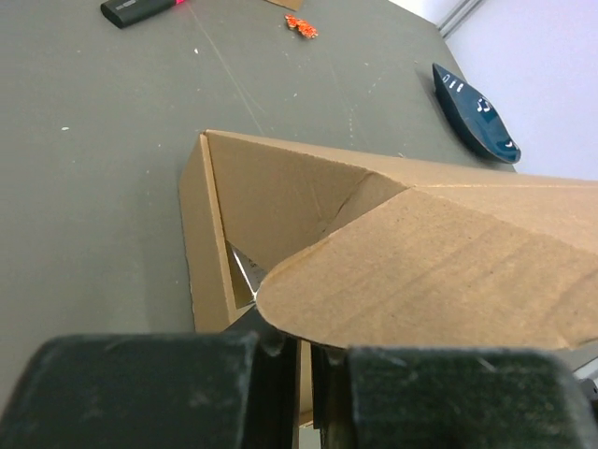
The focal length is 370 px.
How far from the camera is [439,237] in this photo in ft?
0.274

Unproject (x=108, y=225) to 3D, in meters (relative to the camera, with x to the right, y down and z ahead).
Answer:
(-0.129, 0.000, 0.240)

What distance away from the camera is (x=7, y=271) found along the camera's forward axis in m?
0.199

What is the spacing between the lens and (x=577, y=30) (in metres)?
0.641

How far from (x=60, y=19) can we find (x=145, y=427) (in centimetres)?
36.6

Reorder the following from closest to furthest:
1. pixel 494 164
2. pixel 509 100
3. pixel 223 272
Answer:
pixel 223 272 → pixel 494 164 → pixel 509 100

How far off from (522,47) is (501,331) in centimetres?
84.8

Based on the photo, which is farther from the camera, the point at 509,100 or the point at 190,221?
the point at 509,100

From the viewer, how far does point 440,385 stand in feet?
0.102

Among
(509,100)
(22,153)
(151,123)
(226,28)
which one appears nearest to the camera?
(22,153)

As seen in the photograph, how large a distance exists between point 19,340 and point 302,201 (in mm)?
172

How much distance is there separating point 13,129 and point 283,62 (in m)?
0.286

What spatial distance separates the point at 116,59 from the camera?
0.990 ft

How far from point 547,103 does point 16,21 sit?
0.787 meters

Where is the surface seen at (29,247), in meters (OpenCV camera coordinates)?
(-0.160, 0.013, 0.210)

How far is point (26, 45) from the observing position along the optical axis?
0.868 ft

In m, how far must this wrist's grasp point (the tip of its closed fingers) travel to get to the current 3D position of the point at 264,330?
0.069

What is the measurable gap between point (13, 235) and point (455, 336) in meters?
0.243

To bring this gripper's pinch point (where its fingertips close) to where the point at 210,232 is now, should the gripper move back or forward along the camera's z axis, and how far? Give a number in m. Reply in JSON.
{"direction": "forward", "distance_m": 0.057}

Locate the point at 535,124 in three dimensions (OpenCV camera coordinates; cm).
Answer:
(44.3, -19.1, 69.0)

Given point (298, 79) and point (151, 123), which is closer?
point (151, 123)

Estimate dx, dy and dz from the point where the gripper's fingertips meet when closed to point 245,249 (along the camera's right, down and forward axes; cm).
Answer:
(-2.9, -0.8, 2.6)

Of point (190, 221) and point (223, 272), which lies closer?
point (223, 272)

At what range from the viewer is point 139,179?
26.6 centimetres

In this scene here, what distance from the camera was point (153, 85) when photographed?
311mm

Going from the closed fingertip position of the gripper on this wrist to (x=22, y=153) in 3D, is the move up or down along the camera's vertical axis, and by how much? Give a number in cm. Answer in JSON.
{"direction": "up", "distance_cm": 6.5}

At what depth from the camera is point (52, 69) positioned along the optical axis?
0.267m
